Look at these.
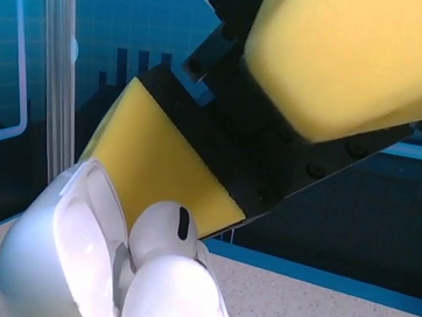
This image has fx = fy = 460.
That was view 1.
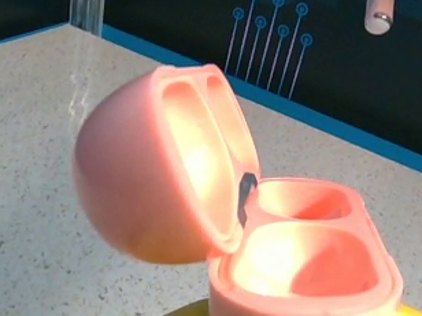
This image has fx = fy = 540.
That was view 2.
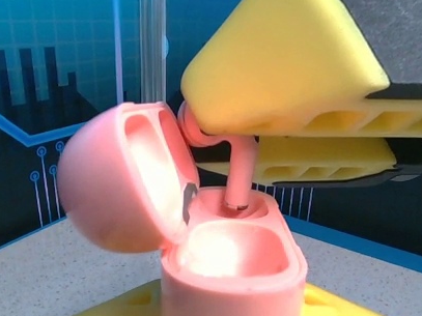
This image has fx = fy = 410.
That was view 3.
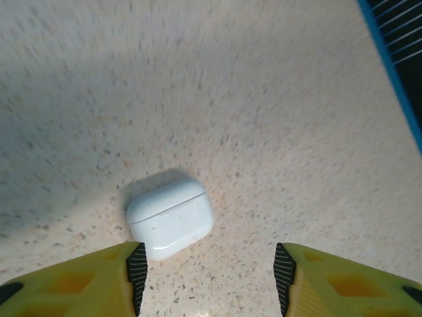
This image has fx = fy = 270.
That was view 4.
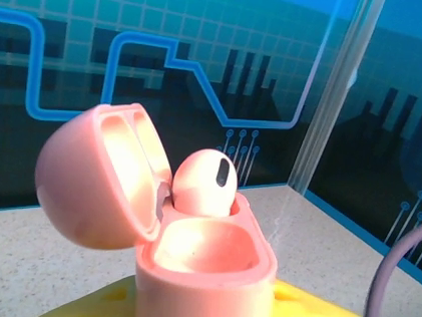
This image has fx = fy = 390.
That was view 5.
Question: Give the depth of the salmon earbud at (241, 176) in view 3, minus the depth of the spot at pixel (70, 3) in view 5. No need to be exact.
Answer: -18 inches.

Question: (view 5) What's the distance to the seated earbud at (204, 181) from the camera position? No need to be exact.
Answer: 3 inches.

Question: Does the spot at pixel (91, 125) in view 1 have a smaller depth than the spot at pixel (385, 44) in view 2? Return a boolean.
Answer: False

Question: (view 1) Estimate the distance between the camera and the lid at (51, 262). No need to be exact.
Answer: 2 inches.

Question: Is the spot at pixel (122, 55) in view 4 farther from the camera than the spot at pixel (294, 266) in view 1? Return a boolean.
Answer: False

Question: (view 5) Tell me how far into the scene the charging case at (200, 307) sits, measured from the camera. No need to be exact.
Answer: 2 inches.

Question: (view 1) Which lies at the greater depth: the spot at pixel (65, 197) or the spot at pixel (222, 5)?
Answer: The spot at pixel (222, 5).

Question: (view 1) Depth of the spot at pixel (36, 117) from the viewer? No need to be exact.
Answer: 32 inches.

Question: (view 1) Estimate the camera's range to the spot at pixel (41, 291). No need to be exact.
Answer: 2 inches.

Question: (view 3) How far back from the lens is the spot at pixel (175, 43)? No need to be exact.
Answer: 32 inches.

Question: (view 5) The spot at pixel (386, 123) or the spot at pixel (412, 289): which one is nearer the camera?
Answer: The spot at pixel (412, 289).

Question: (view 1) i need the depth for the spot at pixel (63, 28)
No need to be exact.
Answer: 31 inches.

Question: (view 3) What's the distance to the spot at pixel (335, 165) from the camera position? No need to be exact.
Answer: 4 inches.

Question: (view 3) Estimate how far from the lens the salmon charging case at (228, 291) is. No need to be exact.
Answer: 2 inches.

